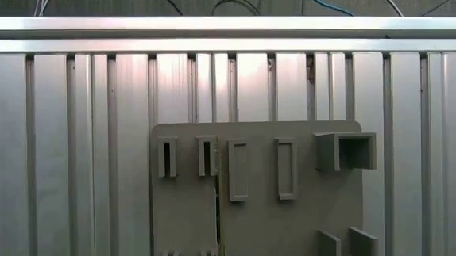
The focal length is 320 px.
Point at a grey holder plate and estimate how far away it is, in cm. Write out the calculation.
Position in the image: (265, 226)
Edge pixels: (152, 210), (361, 205)
Span in pixels = √((361 − 152)² + (210 − 205)²) = 209 px
Actual span ≈ 20.6 cm
Distance = focal length × actual span ÷ span in pixels = 320 × 20.6 ÷ 209 = 31.5 cm
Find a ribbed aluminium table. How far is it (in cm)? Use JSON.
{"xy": [52, 178], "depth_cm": 30.6}
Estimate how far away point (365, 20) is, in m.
0.314
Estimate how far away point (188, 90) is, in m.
0.314
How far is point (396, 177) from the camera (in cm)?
31.9
